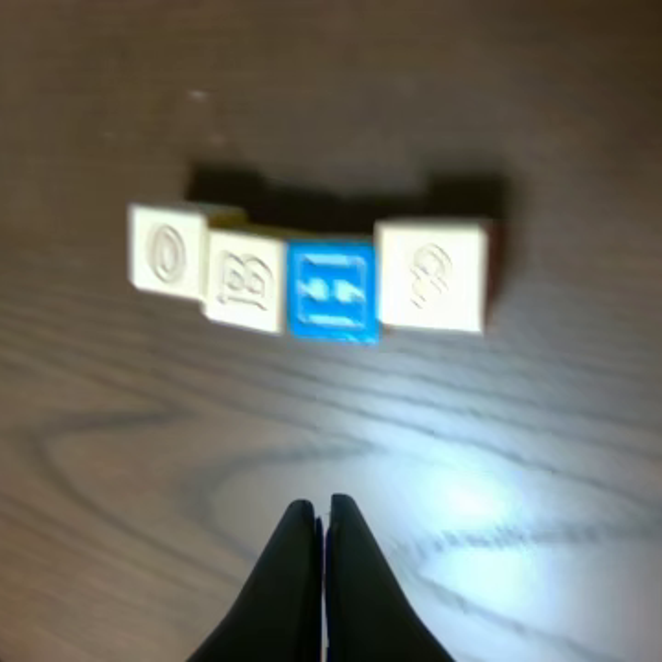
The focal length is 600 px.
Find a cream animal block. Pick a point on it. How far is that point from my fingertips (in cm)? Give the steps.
Where the fingertips would meet: at (309, 547), depth ≈ 9.5 cm
Cream animal block: at (433, 249), depth ≈ 16.7 cm
Forward = object depth - fingertip depth = 16.7 - 9.5 = 7.2 cm
Right of the fingertips ≈ 3.4 cm
Down from the fingertips ≈ -5.7 cm
Total distance = √(forward² + right² + down²) = √(7.2² + 3.4² + (-5.7)²) = 9.8 cm
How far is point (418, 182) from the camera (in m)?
0.195
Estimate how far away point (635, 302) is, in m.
0.177
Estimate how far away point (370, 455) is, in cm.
22.5
